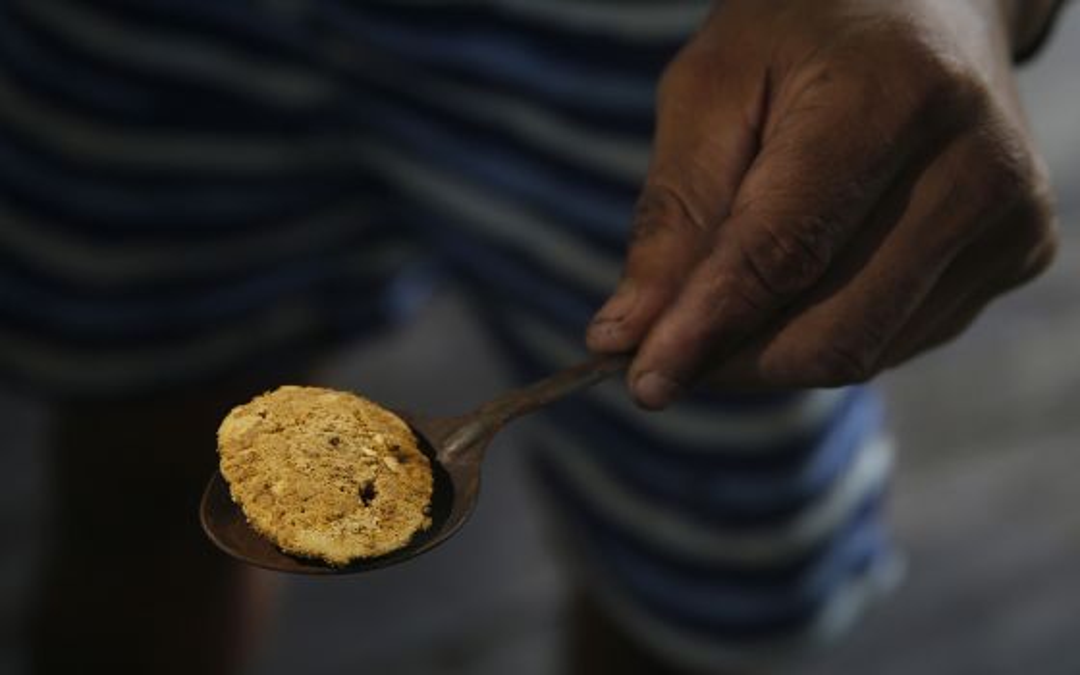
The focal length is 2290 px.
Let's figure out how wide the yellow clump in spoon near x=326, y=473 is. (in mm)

48 mm

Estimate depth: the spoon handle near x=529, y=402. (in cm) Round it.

48 cm

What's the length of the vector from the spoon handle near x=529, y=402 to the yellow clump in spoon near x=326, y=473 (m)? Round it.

0.04 m

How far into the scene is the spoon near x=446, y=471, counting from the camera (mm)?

487 mm

